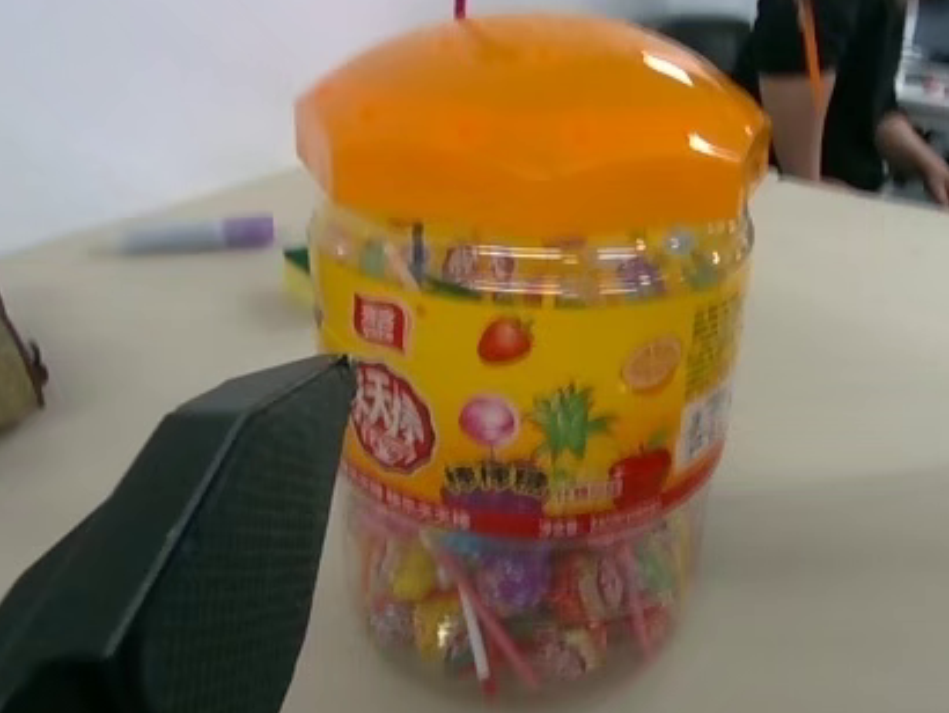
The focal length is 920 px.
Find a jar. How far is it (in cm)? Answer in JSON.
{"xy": [531, 230], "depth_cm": 19.7}
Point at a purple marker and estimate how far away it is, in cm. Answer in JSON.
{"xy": [232, 234], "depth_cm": 58.6}
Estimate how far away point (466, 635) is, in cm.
25.0
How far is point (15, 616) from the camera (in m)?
0.058
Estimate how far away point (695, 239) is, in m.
0.215
